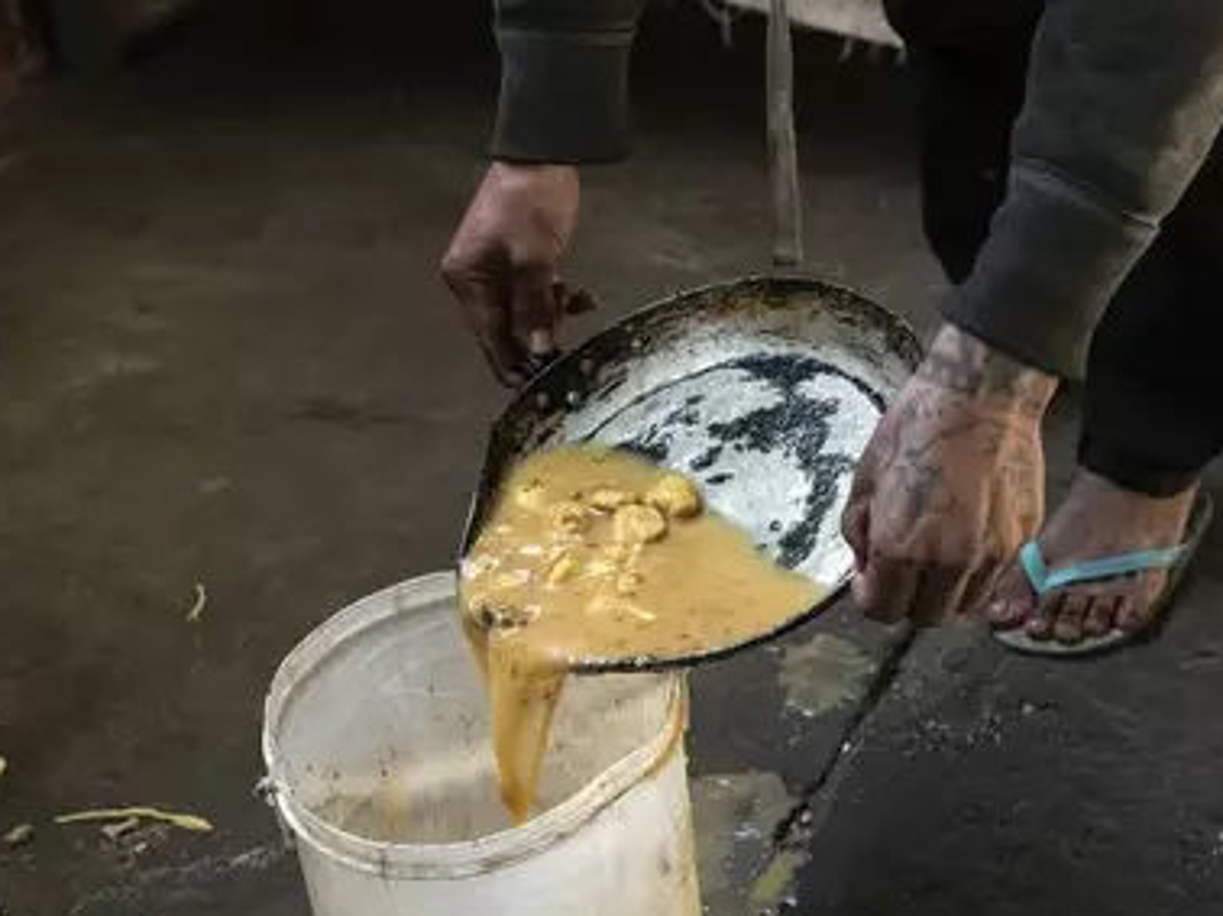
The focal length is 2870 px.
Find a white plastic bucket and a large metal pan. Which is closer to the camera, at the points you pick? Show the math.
White plastic bucket: at (486, 911), depth ≈ 185.7 cm
Large metal pan: at (729, 415), depth ≈ 207.8 cm
Comparison: 185.7 < 207.8
Answer: white plastic bucket
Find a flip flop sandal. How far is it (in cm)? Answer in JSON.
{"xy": [1104, 574], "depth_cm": 243.7}
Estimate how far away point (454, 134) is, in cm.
343.6
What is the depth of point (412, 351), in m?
2.97
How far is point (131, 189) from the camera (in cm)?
336.8
